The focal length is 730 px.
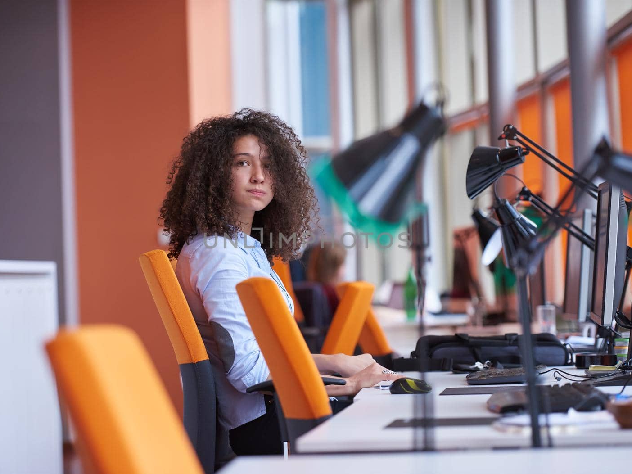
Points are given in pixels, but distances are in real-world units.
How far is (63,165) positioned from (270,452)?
327cm

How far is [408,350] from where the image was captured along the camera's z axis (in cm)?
312

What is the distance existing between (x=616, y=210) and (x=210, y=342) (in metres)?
1.28

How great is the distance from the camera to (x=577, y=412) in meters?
1.45

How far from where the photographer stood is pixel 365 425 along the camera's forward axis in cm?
146

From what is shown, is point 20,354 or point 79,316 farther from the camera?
point 79,316

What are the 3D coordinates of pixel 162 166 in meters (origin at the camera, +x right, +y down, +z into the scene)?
(-1.20, -0.55, 5.75)

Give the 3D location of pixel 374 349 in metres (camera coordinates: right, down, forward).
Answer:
(0.25, 0.48, 3.12)

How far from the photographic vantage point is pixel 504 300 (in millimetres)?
5328

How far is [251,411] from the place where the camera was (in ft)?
7.20

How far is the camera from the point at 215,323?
2128 millimetres

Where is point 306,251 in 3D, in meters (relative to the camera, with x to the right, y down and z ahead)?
(-0.08, 0.13, 6.43)

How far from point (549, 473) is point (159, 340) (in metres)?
4.92

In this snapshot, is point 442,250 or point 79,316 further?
point 442,250

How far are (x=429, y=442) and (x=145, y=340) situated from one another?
470 centimetres

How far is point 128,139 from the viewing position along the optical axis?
5762mm

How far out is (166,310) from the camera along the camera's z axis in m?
2.12

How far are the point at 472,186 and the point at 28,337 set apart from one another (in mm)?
2180

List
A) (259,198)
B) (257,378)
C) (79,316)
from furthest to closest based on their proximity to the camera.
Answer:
(79,316) → (259,198) → (257,378)

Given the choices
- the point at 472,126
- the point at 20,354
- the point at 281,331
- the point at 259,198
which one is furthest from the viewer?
the point at 472,126

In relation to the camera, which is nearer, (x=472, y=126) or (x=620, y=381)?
(x=620, y=381)

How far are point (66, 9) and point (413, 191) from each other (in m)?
4.66

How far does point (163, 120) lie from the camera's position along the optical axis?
5786mm
